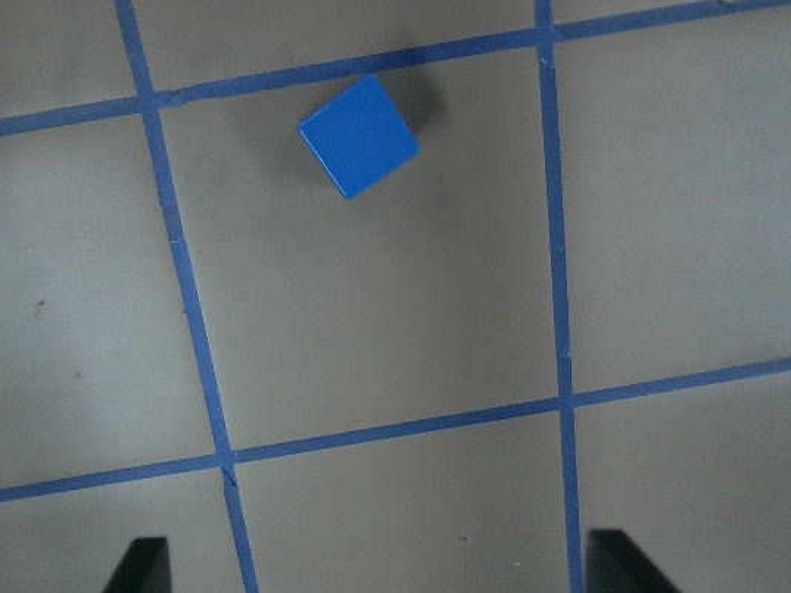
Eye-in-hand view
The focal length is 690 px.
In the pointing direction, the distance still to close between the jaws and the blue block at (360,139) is 222 millimeters.
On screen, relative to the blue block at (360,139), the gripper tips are lower.
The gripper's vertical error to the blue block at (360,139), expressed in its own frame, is 121 millimeters up.
